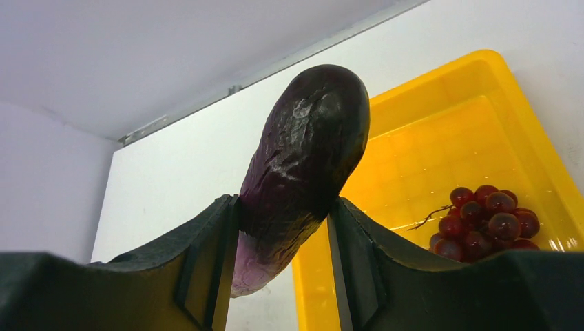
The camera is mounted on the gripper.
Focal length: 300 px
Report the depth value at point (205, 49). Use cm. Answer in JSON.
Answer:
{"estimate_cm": 54.1}
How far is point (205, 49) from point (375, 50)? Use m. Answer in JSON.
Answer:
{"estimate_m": 0.303}
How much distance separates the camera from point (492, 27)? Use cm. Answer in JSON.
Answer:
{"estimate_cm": 34.2}
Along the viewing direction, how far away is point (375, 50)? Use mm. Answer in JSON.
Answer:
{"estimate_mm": 424}
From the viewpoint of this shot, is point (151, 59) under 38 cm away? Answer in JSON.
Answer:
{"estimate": false}
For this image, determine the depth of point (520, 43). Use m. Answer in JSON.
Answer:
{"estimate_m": 0.318}
